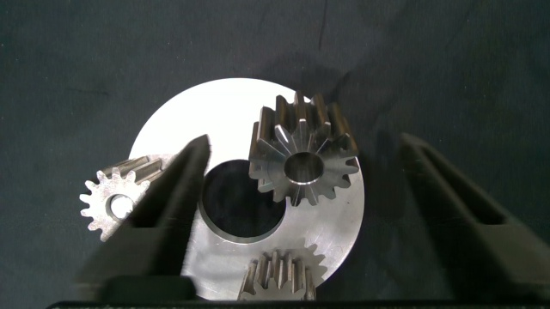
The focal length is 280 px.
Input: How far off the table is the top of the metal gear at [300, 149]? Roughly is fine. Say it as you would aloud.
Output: five centimetres
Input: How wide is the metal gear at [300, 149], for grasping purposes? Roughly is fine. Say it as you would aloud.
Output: four centimetres
